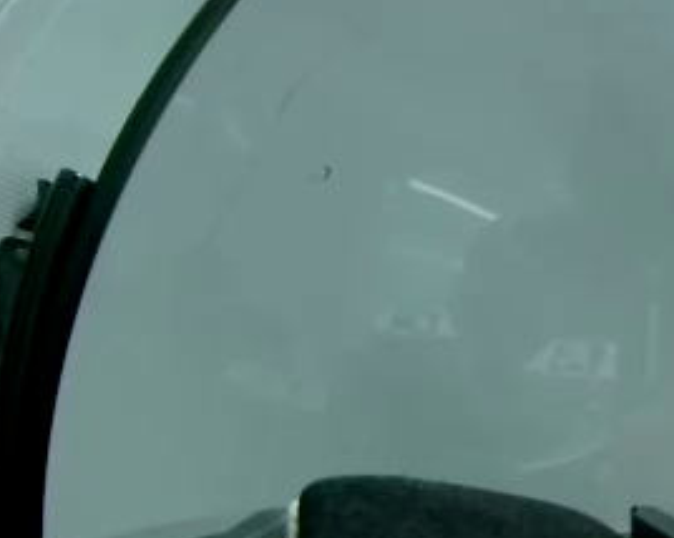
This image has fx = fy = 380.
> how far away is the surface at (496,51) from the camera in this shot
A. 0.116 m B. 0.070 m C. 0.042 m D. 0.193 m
D. 0.193 m
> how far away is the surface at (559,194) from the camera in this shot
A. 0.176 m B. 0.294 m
A. 0.176 m
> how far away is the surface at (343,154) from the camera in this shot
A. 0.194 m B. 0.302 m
A. 0.194 m
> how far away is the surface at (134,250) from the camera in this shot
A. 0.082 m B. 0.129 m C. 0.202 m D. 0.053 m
C. 0.202 m
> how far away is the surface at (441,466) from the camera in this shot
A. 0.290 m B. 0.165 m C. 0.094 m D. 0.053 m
B. 0.165 m
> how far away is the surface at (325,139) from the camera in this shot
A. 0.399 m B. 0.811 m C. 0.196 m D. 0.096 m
C. 0.196 m
